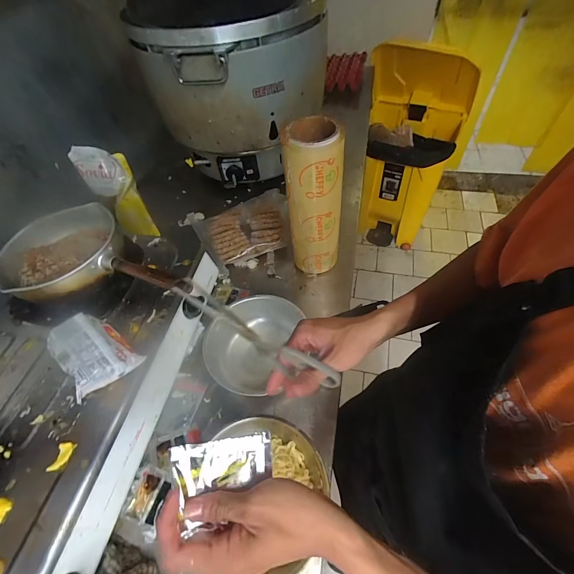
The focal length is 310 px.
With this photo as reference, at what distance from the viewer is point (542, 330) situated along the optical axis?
20.3 centimetres

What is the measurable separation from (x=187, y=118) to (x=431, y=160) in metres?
1.03

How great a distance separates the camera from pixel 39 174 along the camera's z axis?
704mm

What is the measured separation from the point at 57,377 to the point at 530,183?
244.2 centimetres

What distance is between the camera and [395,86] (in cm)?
136.6

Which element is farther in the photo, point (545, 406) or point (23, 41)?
point (23, 41)

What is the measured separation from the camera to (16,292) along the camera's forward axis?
0.47m

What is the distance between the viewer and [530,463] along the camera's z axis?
0.666 feet

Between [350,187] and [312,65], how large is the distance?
30.8 centimetres

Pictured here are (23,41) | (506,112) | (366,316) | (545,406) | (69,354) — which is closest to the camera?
(545,406)

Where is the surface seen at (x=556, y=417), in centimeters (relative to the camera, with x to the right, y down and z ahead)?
(16.7, 8.1, 19.1)

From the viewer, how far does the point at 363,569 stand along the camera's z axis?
0.23 m

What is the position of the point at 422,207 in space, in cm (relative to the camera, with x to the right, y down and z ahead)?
(67.3, -39.6, 153.4)

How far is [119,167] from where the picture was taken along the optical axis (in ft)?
2.08

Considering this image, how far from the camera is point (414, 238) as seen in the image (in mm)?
1699

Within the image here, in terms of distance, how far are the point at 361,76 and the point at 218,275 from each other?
1.05 meters

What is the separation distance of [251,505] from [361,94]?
133.3cm

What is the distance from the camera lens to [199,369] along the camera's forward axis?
1.987 feet

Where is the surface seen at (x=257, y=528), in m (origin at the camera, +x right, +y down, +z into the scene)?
(-0.023, 0.185, 0.236)

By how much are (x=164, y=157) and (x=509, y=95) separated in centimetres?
181.6

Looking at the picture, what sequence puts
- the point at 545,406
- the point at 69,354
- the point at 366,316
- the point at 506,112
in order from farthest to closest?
1. the point at 506,112
2. the point at 69,354
3. the point at 366,316
4. the point at 545,406

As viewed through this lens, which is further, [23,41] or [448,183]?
[448,183]
